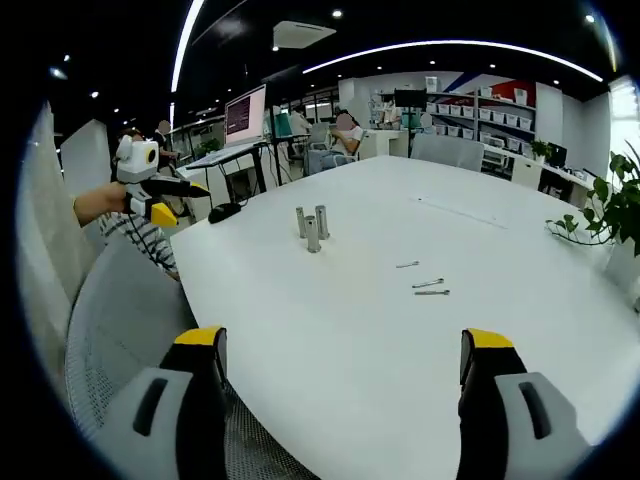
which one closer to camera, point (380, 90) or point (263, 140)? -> point (263, 140)
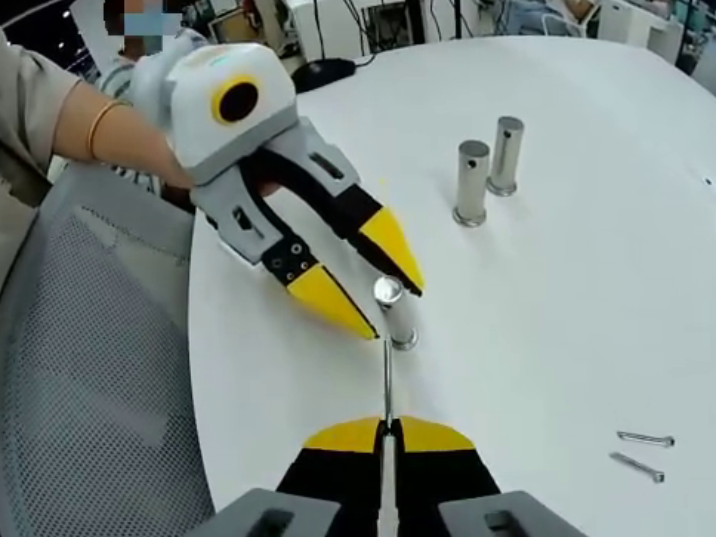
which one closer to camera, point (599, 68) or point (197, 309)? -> point (197, 309)
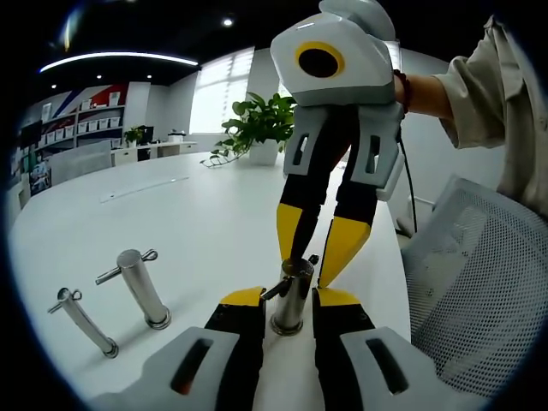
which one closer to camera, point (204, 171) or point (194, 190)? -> point (194, 190)
